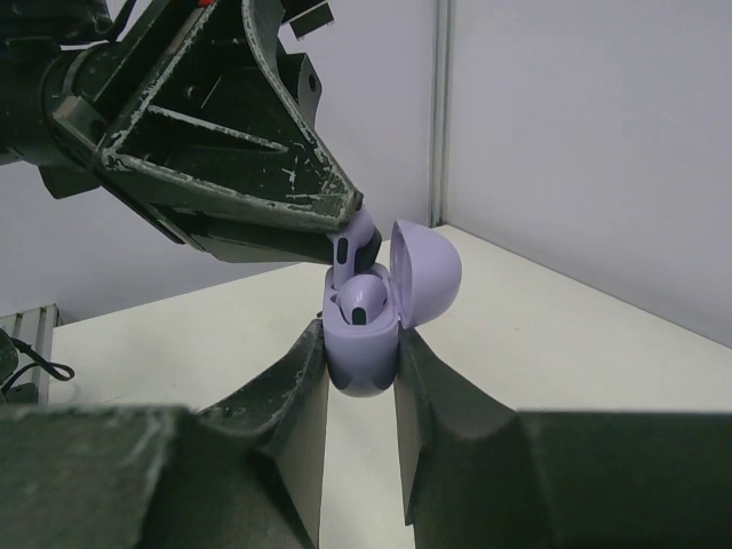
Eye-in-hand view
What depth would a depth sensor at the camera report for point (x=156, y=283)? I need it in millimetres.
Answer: 739 millimetres
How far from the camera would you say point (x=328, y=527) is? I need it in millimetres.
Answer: 338 millimetres
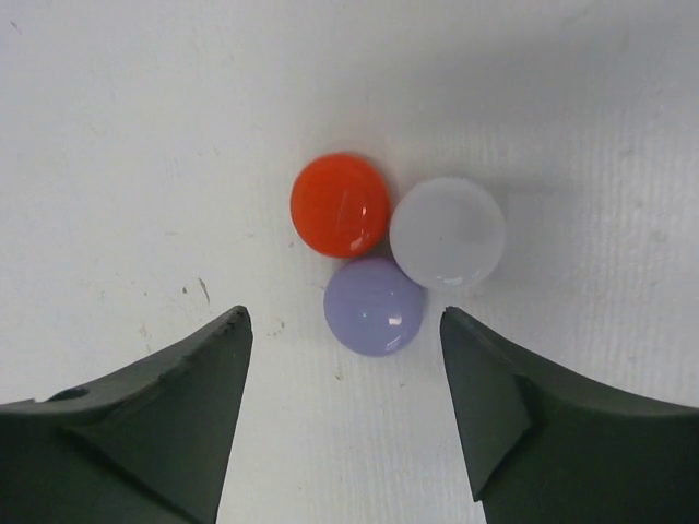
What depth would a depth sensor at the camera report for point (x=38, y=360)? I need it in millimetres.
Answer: 351 millimetres
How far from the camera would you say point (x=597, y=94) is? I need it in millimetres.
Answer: 162 millimetres
